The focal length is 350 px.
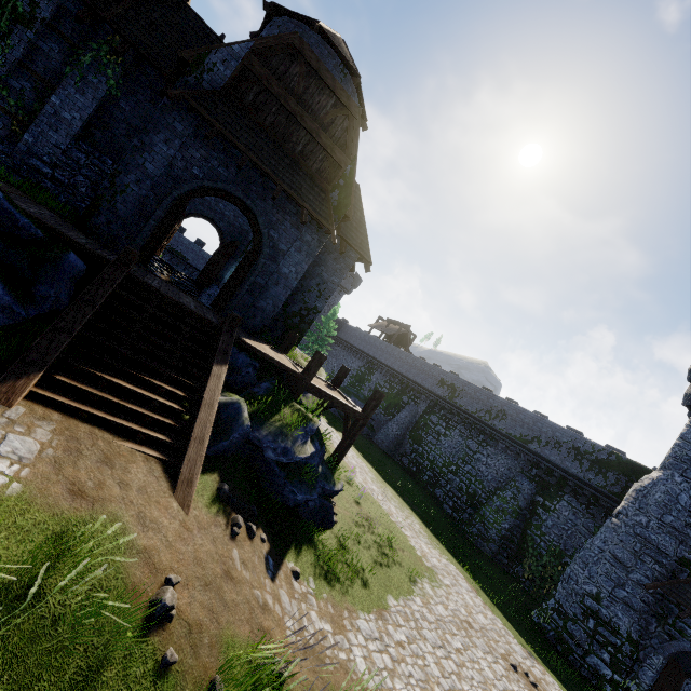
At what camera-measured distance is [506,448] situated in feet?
88.8

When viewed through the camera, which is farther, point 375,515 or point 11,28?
point 375,515

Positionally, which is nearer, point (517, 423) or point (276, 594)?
point (276, 594)

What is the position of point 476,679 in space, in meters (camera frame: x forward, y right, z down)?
(9.63, 3.66, 9.32)

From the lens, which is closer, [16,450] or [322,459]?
[16,450]

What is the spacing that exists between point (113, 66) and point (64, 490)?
45.0 feet

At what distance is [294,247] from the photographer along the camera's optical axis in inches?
503

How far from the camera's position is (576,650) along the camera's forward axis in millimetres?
15773

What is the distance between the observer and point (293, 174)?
1182cm

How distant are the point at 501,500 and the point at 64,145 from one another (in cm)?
2972

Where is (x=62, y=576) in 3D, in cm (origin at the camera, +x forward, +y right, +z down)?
(384, -315, 256)

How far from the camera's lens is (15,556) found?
142 inches

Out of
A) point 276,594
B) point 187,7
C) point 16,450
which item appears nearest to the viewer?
point 16,450

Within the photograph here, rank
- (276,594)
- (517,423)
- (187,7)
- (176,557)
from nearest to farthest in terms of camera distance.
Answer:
1. (176,557)
2. (276,594)
3. (187,7)
4. (517,423)

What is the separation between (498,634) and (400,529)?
520 centimetres

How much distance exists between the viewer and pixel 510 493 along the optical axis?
79.5 feet

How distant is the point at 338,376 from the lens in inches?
612

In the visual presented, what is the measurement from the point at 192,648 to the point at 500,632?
1372cm

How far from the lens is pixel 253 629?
19.1ft

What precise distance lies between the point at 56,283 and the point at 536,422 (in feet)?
94.2

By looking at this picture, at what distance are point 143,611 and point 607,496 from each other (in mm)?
25465

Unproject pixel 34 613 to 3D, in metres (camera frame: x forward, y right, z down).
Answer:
(3.48, -3.14, 2.70)

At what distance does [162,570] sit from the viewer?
4.84m
